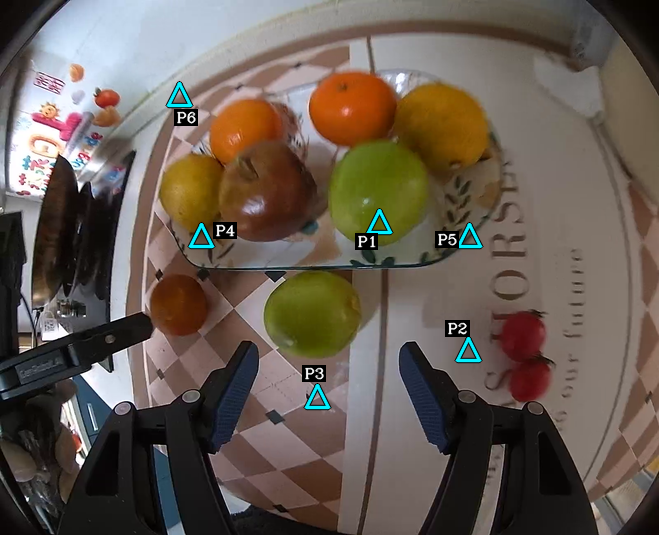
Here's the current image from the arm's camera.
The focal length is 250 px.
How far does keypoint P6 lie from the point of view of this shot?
278 millimetres.
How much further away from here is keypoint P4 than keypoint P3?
32 millimetres.
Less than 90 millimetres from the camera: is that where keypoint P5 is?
No.
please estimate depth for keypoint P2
143 millimetres.
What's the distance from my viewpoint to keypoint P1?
121 millimetres.
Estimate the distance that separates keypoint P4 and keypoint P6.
304 millimetres.
